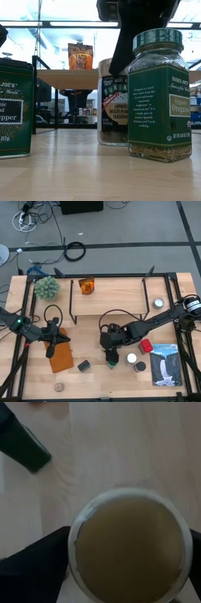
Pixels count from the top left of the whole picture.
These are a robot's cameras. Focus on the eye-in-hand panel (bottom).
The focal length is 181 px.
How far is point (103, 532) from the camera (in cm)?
8.4
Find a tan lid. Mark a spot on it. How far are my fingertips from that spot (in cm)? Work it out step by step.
Where the fingertips would meet: pixel (124, 534), depth: about 10.9 cm
Tan lid: pixel (130, 548), depth: about 8.3 cm
Forward = object depth - fingertip depth = 8.3 - 10.9 = -2.6 cm
Right of the fingertips: about 0.0 cm
Down from the fingertips: about 0.2 cm
Distance = sqrt(forward^2 + right^2 + down^2) = sqrt((-2.6)^2 + 0.0^2 + 0.2^2) = 2.6 cm
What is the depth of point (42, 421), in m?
0.221
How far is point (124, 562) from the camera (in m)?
0.082
